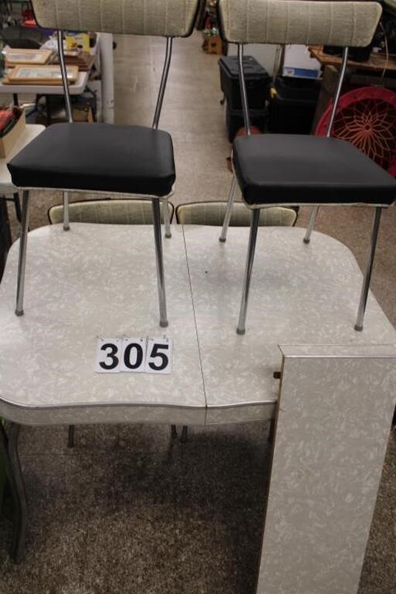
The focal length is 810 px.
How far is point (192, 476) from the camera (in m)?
2.38
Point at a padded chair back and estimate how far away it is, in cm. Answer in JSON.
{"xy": [110, 212], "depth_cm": 272.4}
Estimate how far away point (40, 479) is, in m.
2.33
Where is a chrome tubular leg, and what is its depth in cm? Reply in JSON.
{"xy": [159, 264], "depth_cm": 207.2}
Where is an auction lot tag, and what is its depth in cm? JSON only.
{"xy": [134, 355], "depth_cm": 202.3}
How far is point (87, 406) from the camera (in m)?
1.89
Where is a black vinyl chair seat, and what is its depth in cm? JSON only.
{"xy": [98, 160], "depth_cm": 199.8}
